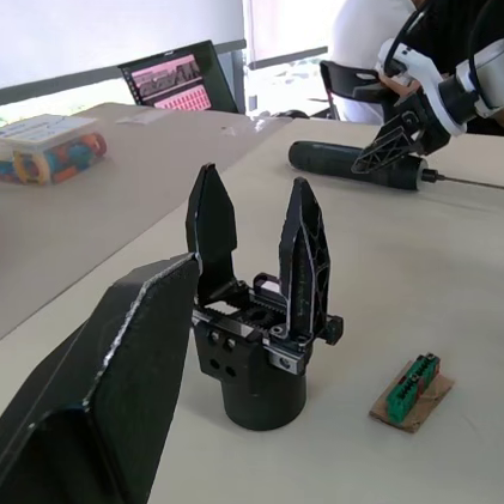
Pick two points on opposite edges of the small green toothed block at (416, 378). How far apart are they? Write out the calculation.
True size ≈ 4.6 cm
Opposite edges: (388, 417), (433, 356)
Size in the image = √((433 - 388)² + (417 - 356)²) = 76 px
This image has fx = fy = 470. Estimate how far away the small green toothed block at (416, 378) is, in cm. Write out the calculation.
Distance = focal length · true size / size in the image = 470 · 4.6 / 76 = 28.4 cm
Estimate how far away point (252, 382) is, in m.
0.230
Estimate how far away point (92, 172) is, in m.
0.603
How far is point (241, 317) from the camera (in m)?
0.245
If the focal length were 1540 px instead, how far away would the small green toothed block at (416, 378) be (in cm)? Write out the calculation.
Distance = focal length · true size / size in the image = 1540 · 4.6 / 76 = 93.2 cm
